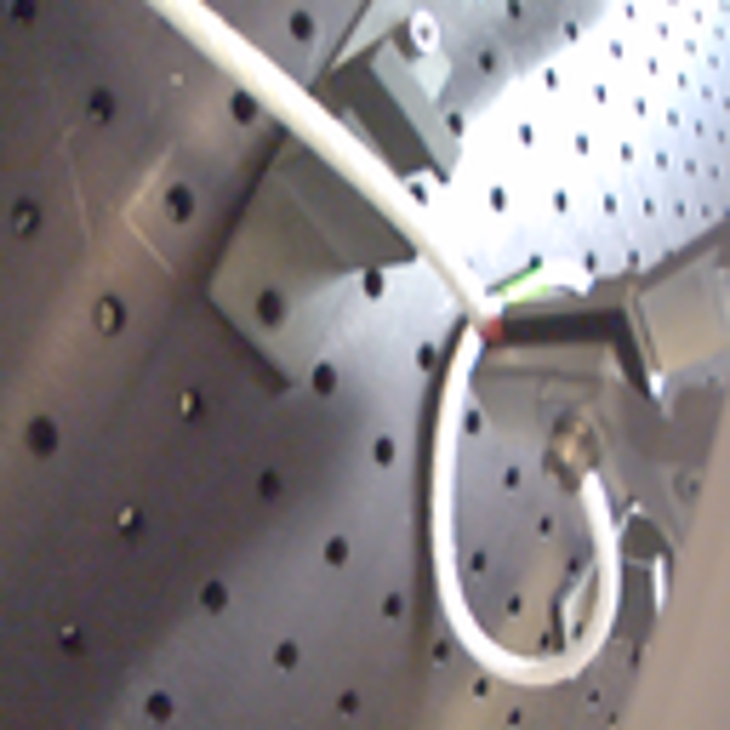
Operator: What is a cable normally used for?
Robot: It is normally used to carry electrical power or signals.
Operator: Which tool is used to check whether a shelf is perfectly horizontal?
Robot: A spirit level
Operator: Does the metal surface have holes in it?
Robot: Yes, the metal surface has many holes in it.
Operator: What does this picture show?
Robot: A white cable loops over a grey metal surface full of holes, with several metal brackets or blocks around it.
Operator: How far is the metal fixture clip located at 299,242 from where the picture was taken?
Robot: 14.3 centimeters.
